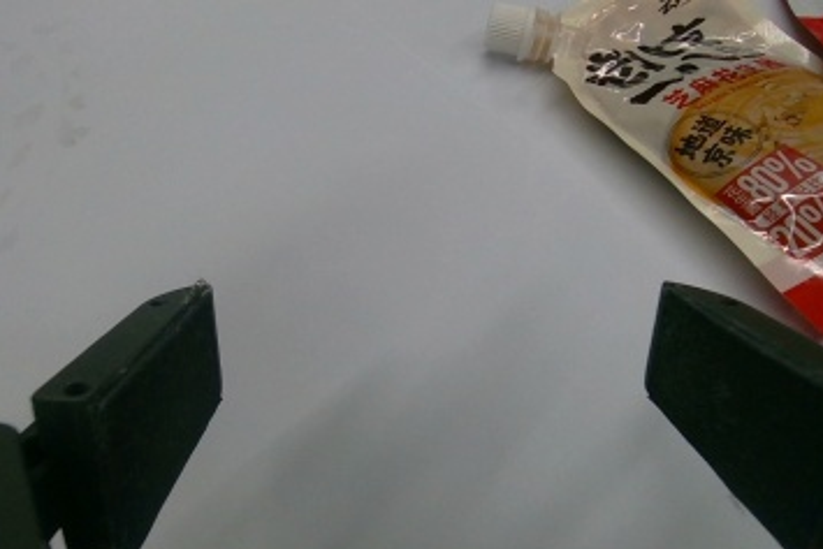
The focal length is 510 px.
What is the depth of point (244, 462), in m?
0.132
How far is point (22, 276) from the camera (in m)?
0.172
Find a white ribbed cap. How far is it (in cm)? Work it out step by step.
Position in the image: (508, 40)
Edges: (487, 27), (535, 35)
Apparent span = sqrt((535 - 487)^2 + (35 - 27)^2) = 49 px
Physical span: about 1.9 cm
Depth = focal length * physical span / apparent span = 510 * 1.9 / 49 = 19.8 cm
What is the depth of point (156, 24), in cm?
24.8
